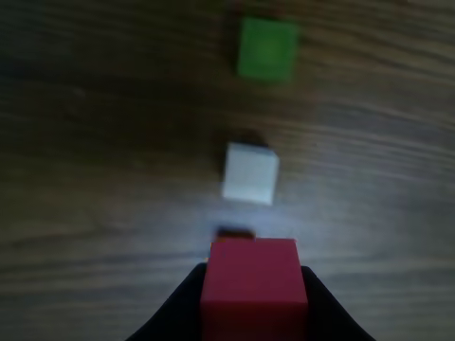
In the comparison between the green cube at [269, 37] and the red cube at [254, 304], the closer to the camera is the red cube.
The distance separating the red cube at [254, 304] and the green cube at [269, 37] is roughly twelve centimetres.
